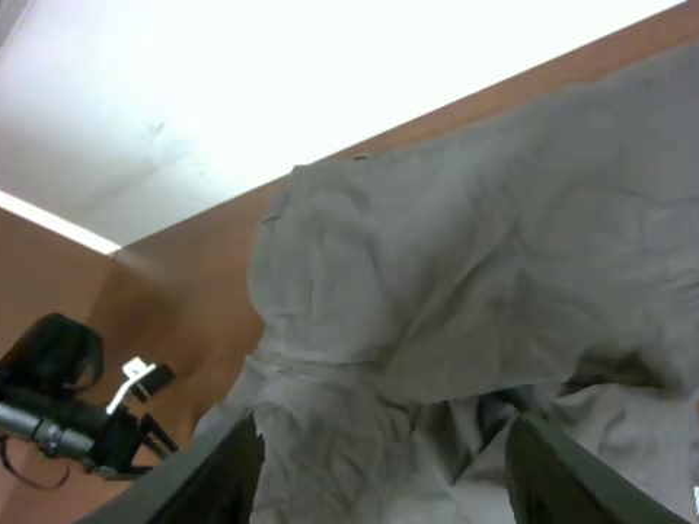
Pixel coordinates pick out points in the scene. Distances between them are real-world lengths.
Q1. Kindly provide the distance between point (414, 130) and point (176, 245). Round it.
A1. roughly 55cm

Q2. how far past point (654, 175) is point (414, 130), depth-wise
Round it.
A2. roughly 23cm

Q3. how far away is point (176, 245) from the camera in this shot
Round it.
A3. roughly 92cm

